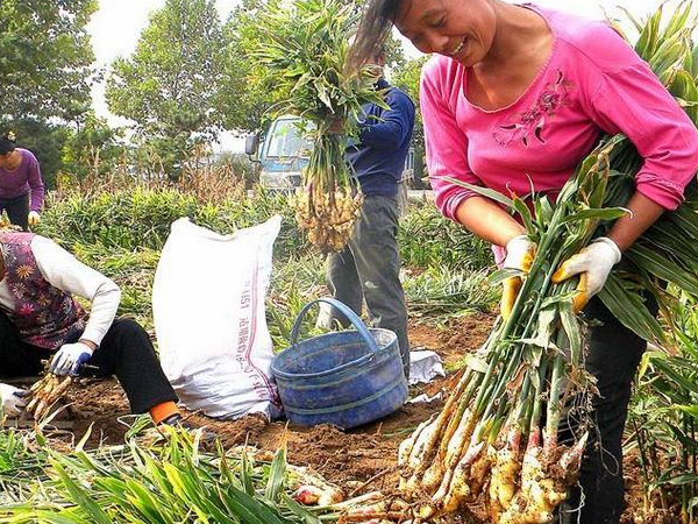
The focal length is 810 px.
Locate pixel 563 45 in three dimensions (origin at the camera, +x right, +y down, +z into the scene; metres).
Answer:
(0.45, -0.46, 1.73)

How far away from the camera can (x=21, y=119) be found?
21.1m

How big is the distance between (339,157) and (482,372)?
250 centimetres

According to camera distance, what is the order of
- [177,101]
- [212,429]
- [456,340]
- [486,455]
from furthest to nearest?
[177,101], [456,340], [212,429], [486,455]

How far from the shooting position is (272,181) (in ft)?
35.4

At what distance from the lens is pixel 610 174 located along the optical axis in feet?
5.61

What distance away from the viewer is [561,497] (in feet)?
4.68

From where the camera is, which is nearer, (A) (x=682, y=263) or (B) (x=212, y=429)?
(A) (x=682, y=263)

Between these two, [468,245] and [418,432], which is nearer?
[418,432]

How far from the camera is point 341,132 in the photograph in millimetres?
4044

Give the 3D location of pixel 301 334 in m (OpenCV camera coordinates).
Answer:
(-0.27, 0.41, 4.59)

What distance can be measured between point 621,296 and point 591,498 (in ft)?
1.42

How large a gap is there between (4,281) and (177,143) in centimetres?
2102

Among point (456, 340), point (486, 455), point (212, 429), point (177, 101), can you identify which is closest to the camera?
point (486, 455)

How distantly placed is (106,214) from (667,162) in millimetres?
9193

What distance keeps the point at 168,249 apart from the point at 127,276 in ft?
11.5

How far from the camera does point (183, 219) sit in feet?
13.8

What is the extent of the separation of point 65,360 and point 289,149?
839 centimetres

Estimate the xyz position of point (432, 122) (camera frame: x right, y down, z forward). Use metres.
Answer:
(0.21, -0.34, 2.02)

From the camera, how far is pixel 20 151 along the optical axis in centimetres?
697

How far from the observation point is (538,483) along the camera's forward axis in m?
1.45

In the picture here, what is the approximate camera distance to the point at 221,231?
9.16m
